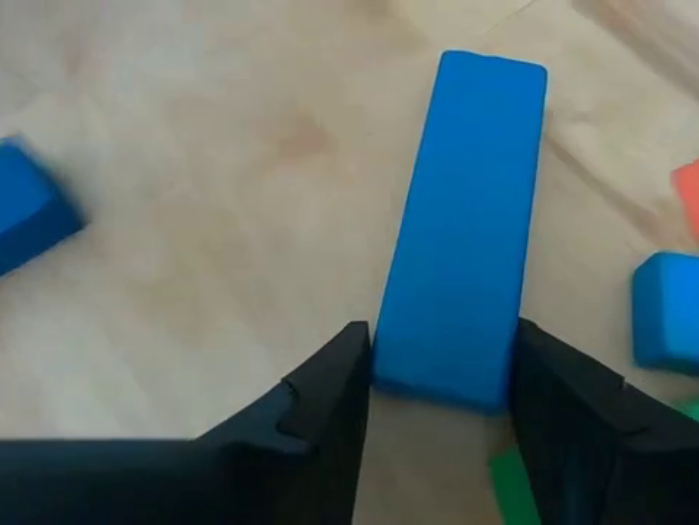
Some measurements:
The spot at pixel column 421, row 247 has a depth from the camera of 10.5 centimeters.
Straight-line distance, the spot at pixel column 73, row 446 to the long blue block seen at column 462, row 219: 8.6 centimeters.
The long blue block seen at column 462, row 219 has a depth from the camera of 10.6 centimeters.
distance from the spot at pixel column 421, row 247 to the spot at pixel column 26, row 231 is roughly 9.2 centimeters
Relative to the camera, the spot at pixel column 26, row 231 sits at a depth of 11.7 centimeters.
